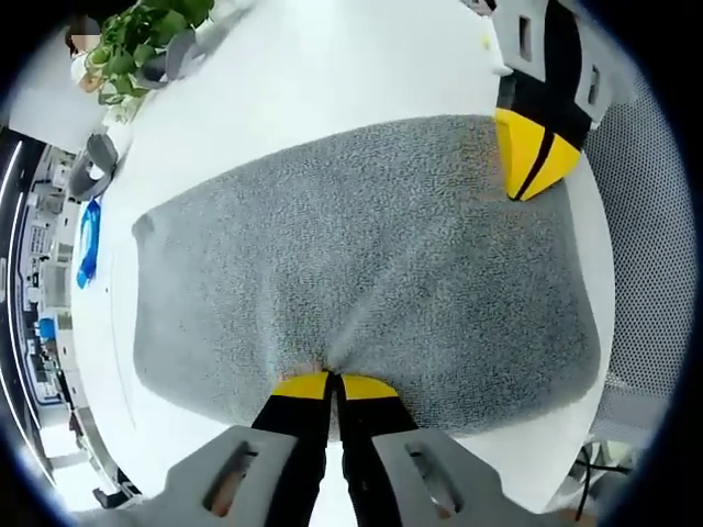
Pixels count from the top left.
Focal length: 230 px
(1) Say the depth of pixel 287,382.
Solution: Roughly 3.6 inches.
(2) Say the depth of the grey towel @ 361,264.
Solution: Roughly 4.7 inches.
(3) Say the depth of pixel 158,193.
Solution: Roughly 7.5 inches.
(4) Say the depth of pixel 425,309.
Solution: Roughly 4.3 inches.
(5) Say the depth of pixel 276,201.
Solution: Roughly 5.5 inches.
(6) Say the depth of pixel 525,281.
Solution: Roughly 3.8 inches.
